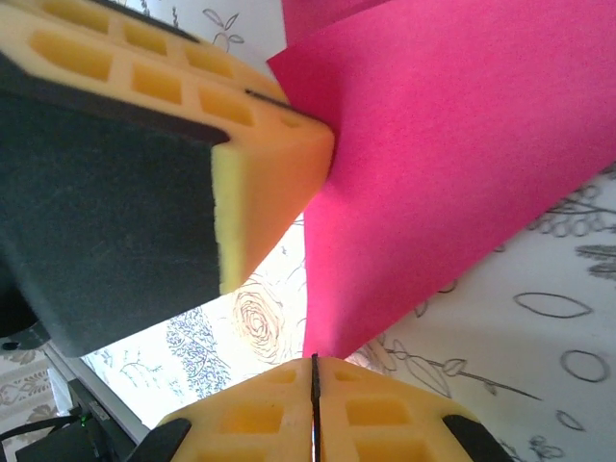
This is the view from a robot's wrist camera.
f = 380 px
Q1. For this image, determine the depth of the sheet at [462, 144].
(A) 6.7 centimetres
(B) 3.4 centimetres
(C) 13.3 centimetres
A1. (A) 6.7 centimetres

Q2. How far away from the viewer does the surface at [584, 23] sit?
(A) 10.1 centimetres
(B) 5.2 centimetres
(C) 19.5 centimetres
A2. (B) 5.2 centimetres

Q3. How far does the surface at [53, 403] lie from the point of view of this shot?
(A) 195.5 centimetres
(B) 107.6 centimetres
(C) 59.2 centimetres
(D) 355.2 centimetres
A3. (C) 59.2 centimetres

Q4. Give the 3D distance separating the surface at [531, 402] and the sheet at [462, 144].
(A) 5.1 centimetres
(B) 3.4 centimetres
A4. (A) 5.1 centimetres

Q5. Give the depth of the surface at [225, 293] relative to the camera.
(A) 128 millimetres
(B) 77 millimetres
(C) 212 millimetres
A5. (B) 77 millimetres

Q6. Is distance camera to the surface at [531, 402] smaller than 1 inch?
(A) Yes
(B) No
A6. (B) No

